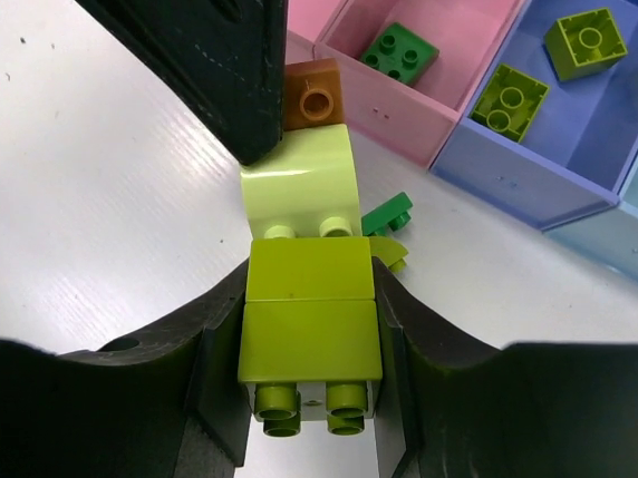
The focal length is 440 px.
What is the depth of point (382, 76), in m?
0.195
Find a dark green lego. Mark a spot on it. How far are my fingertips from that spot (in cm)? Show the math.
Where the fingertips would meet: at (314, 267), depth ≈ 14.9 cm
Dark green lego: at (400, 55), depth ≈ 25.7 cm
Ahead = object depth - fingertip depth = 25.7 - 14.9 = 10.8 cm
Right of the fingertips ≈ 4.6 cm
Down from the fingertips ≈ -11.1 cm
Straight-line distance = √(ahead² + right² + down²) = √(10.8² + 4.6² + (-11.1)²) = 16.2 cm
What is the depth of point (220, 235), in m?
0.259
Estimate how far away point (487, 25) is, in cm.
27.8
